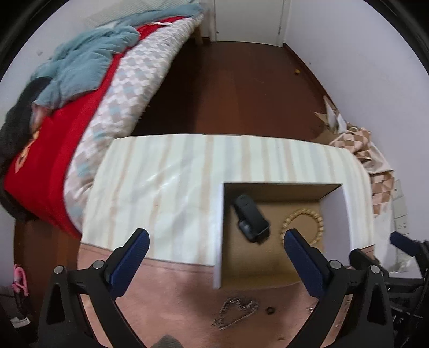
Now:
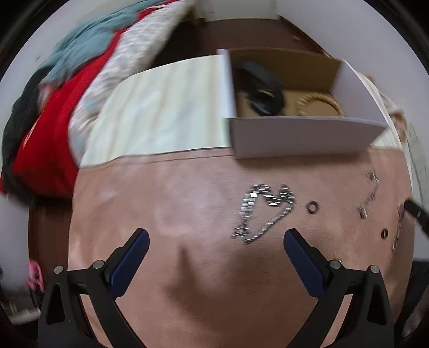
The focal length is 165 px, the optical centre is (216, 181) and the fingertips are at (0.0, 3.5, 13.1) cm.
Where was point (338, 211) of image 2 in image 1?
[290, 311]
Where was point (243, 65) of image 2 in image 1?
[234, 201]
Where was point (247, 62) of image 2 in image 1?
[239, 197]
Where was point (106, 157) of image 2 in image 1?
[106, 244]
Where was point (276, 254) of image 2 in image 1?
[241, 334]
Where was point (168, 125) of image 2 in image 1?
[164, 233]
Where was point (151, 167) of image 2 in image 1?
[150, 270]
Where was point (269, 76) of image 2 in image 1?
[256, 214]
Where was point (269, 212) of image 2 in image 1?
[239, 313]
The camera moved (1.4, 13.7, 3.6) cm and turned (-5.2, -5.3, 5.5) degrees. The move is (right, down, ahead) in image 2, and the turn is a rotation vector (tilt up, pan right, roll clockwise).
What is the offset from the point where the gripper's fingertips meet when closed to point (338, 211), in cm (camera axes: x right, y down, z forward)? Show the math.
Same point in image 1: (290, 311)
Lens distortion: too large to triangulate
Estimated depth: about 14.1 cm
Right of the camera: about 13.4 cm
Down from the camera: about 3.2 cm
From the fingertips = (right, down, depth) - fingertips = (13.4, 3.2, 14.1) - (0.0, 3.5, 13.1) = (13.4, -0.3, 1.0) cm
Would closing now pinch that exact spot? no
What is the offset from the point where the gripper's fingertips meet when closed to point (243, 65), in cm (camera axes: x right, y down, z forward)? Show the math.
Same point in image 1: (234, 201)
Lens distortion: too large to triangulate
Estimated depth: about 15.4 cm
Right of the camera: about 3.1 cm
Down from the camera: about -13.5 cm
From the fingertips = (right, down, depth) - fingertips = (3.1, -13.5, 15.4) - (0.0, 3.5, 13.1) = (3.1, -17.0, 2.3) cm
Would closing now pinch that exact spot? no
